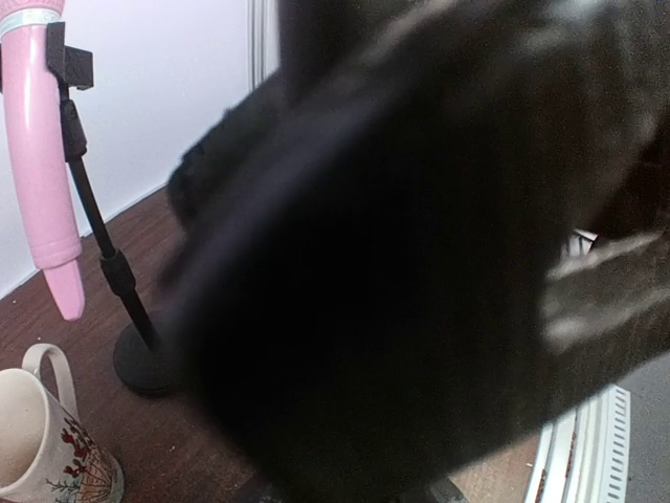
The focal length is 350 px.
(1) Can you tell if the point at (x=150, y=465) is more than 0.1 m away from the camera? Answer yes or no.
Solution: yes
(2) Is the point at (x=195, y=438) farther from the camera than the point at (x=138, y=191), or is it the other way around? Reply in plain English.
Solution: the point at (x=138, y=191)
(3) If I drew a straight line from the point at (x=138, y=191) to the point at (x=68, y=162), how long would it be? Reply in plain English.
Solution: Roughly 0.458 m in a straight line.
(4) Is the point at (x=94, y=108) or is the point at (x=68, y=162) the farther one from the camera? Reply in plain English.
Solution: The point at (x=94, y=108) lies farther out.
(5) distance camera the point at (x=250, y=83)
Reply in plain English.
Solution: Roughly 0.740 m.
(6) How far away does the point at (x=95, y=269) sit from the point where this was shot? Reply in plain English.
Solution: 0.432 m, roughly.
(7) I'm wondering how far the point at (x=94, y=108) is from the point at (x=95, y=269). Reply in plain English.
Solution: Estimated: 0.264 m.
